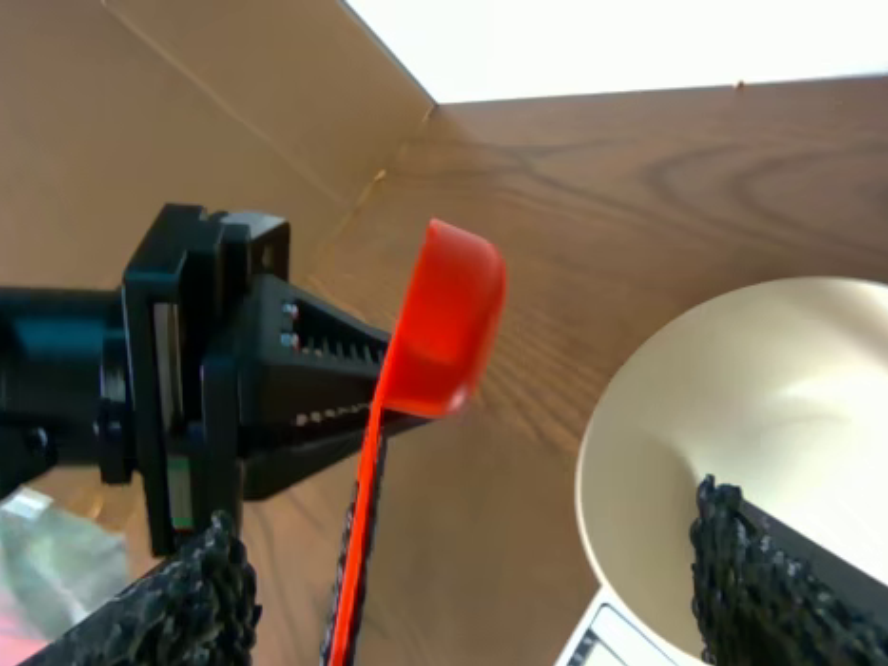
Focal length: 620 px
For the white scale at [615, 655] to get to the white bowl at [822, 391], it must be dragged across the image to the right.
Sliding the white bowl at [822, 391] over to the white scale at [615, 655] would move it in the image in this vertical direction: down.
